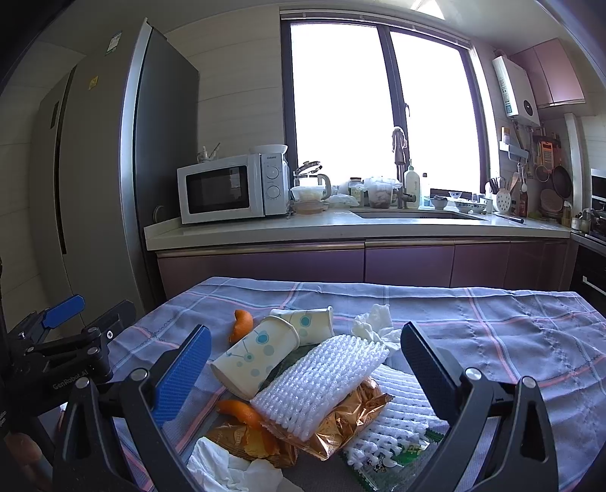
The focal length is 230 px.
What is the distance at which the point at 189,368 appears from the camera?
8.6 cm

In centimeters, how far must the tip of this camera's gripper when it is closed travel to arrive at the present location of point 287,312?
14.6

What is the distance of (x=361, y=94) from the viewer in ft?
3.742

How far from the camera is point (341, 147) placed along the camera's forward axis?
49.19 inches

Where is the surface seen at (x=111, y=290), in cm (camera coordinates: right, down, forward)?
(-75.8, 11.1, 67.0)

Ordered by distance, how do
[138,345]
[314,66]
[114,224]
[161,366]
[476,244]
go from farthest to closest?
[314,66]
[476,244]
[114,224]
[138,345]
[161,366]

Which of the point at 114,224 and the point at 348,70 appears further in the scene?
the point at 348,70

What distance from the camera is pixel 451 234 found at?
0.693 metres

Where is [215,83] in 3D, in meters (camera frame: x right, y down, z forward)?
(-0.530, -1.059, 1.001)

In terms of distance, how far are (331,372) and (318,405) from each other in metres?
0.033

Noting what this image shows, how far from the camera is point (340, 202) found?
1.183m

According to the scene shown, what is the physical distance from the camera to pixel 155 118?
68.1cm

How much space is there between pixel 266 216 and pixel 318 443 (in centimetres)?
88.9

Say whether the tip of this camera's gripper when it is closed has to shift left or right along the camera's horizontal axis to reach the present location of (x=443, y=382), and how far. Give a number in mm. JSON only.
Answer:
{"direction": "right", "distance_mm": 49}

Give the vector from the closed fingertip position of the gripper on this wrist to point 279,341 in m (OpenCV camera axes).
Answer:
(-0.026, 0.039, 0.082)

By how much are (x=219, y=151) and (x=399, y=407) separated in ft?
4.440

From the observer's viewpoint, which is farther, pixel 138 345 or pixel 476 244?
pixel 476 244

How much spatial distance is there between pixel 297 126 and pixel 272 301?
1.188 m

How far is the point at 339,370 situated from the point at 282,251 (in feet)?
1.843

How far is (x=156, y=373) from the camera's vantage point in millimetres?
66

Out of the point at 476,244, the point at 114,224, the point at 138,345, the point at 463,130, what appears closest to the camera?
the point at 138,345

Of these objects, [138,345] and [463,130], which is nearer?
[138,345]

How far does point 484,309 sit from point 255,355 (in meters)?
0.376

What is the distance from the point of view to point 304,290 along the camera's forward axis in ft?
1.421

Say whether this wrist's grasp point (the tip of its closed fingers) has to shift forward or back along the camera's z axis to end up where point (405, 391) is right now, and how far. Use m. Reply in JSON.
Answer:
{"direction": "forward", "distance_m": 0.036}

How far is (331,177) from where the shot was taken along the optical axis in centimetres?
130.0

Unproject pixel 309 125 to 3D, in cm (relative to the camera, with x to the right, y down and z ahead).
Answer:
(2.5, -81.6, 121.2)
